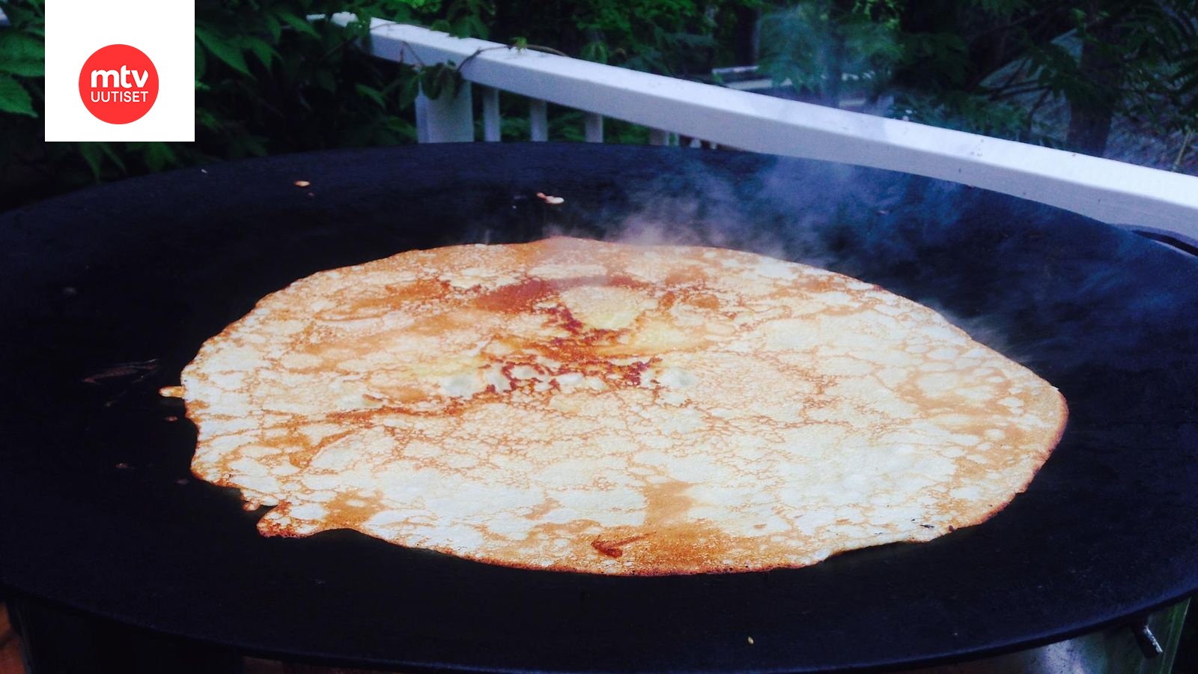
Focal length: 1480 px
Prompt: Please, the length of the large round pancake @ (611, 407)?
A. 370 mm
B. 247 mm
Response: A

Prompt: Find the depth of the large round pancake @ (611, 407).
A. 338 mm
B. 630 mm
Response: B

